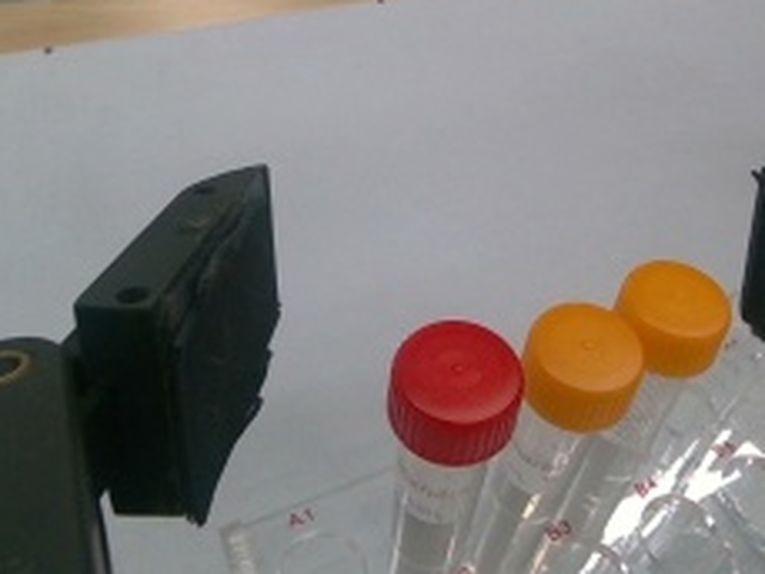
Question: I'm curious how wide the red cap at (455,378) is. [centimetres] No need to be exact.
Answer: Around 2cm, I'd say.

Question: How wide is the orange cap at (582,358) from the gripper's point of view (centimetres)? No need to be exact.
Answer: I'd say 2cm.

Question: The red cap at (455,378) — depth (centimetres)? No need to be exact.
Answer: Maybe 11cm.

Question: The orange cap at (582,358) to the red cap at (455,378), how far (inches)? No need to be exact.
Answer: I'd say 1in.

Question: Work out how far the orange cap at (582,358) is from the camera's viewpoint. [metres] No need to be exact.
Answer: I'd estimate 0.12m.

